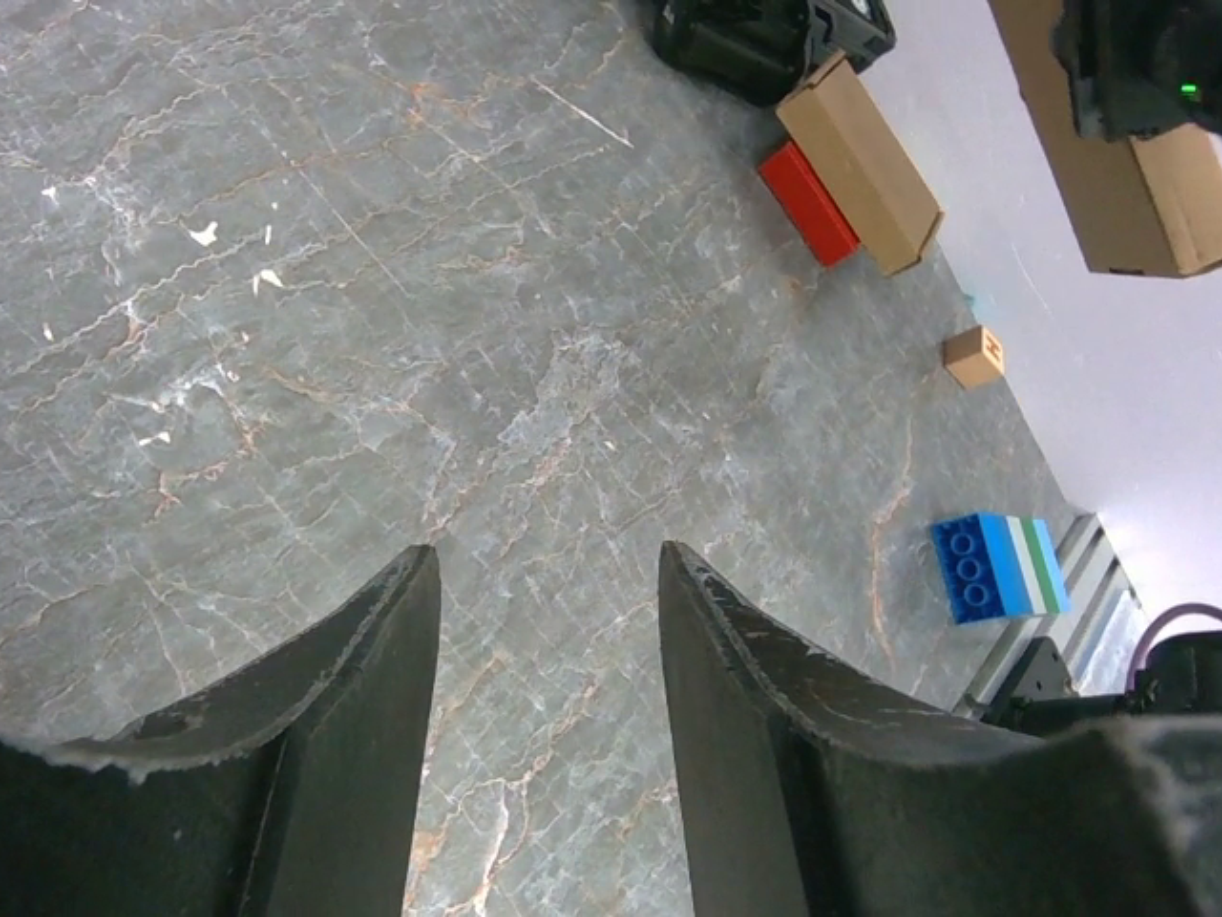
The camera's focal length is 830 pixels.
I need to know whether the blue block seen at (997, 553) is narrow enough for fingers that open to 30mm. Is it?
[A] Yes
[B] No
B
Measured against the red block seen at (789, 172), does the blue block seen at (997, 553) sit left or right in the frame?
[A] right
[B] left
A
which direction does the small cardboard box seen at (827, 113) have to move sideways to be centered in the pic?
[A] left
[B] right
A
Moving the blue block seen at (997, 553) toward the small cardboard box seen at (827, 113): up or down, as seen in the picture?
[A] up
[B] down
A
